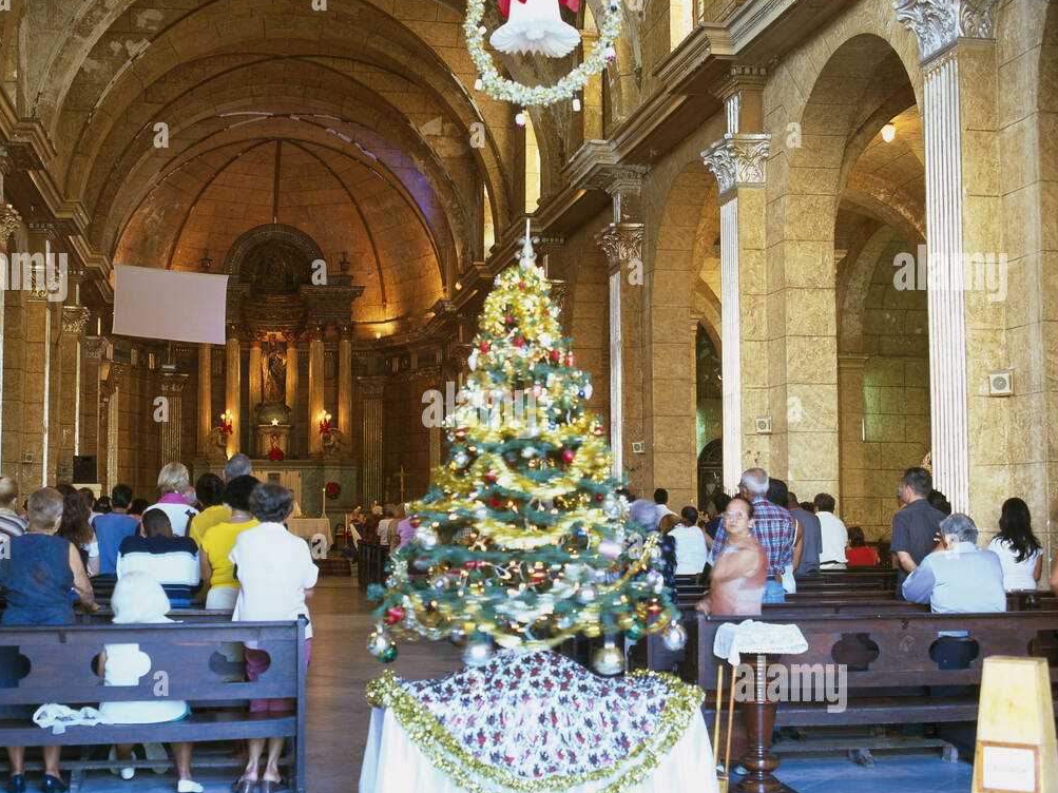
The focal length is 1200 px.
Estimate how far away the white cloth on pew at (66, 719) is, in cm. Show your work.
Edges: (32, 715), (102, 721)
Actual span ≈ 35.9 cm
Span in pixels = √((102 - 32)² + (721 - 715)²) = 70 px
Depth = focal length × actual span / span in pixels = 1200 × 35.9 / 70 = 615.4 cm
